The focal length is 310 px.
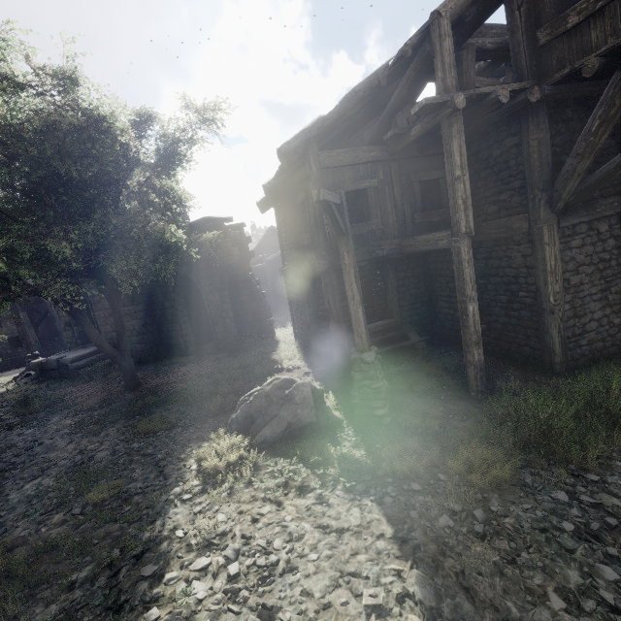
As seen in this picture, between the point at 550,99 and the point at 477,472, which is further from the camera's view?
the point at 550,99

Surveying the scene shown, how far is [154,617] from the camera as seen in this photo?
3438mm

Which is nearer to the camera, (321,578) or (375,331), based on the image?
(321,578)

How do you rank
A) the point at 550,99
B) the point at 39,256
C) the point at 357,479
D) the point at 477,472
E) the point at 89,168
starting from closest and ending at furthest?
1. the point at 477,472
2. the point at 357,479
3. the point at 550,99
4. the point at 89,168
5. the point at 39,256

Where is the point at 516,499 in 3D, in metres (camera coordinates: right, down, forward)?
(3.02, 2.77, 4.55)

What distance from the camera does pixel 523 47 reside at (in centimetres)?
691

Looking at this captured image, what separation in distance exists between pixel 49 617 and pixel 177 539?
4.69 ft

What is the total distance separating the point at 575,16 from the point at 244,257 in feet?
50.7

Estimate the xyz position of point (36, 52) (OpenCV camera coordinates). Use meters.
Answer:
(-6.20, -5.82, 7.02)

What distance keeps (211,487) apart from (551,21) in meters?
11.3

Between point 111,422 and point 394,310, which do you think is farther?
point 394,310

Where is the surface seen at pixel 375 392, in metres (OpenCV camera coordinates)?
(1.47, 1.86, 7.05)

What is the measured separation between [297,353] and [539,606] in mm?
10048

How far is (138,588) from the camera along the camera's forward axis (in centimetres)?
384

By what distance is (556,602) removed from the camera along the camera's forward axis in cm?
325

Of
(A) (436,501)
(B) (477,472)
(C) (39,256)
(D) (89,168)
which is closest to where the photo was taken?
(A) (436,501)

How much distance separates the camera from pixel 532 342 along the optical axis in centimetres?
835

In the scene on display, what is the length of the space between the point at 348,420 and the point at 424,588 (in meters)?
3.78

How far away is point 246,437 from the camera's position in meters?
6.52

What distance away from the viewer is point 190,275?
52.0 feet

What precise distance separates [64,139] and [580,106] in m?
12.6

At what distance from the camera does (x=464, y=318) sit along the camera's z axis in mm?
7320

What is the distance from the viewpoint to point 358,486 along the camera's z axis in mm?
5191
